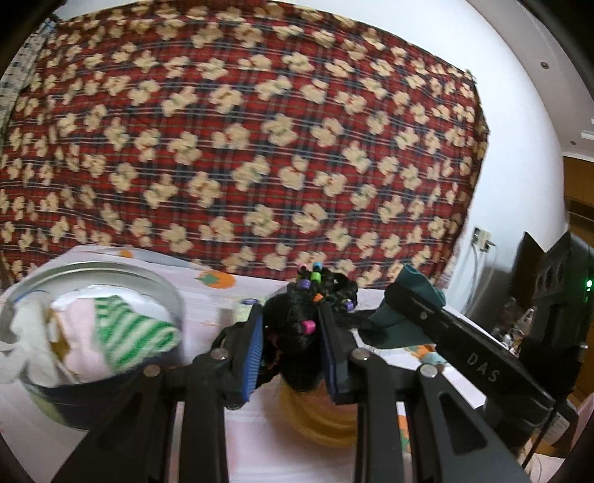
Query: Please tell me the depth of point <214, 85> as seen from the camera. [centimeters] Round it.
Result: It's about 38 centimeters away.
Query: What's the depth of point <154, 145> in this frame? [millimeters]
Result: I'd say 389 millimeters.
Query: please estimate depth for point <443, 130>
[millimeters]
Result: I'd estimate 515 millimeters.
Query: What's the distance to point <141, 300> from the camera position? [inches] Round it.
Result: 12 inches from the camera.
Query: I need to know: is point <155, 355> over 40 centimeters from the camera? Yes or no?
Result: no
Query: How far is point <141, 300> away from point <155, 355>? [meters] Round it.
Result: Approximately 0.21 meters.
